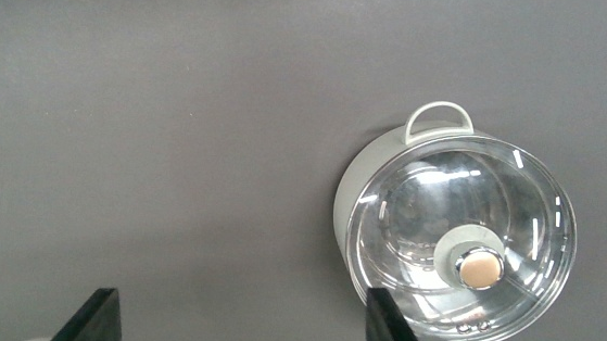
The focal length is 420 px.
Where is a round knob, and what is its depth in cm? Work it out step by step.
Position in the image: (478, 266)
Opposite edges: (458, 275), (502, 261)
Size in pixels = sqrt((502 - 458)**2 + (275 - 261)**2) = 46 px
Real size ~ 4.3 cm
Depth = focal length * real size / size in pixels = 420 * 4.3 / 46 = 39.3 cm
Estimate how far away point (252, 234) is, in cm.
59.9
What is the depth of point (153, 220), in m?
0.606
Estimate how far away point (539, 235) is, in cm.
47.0
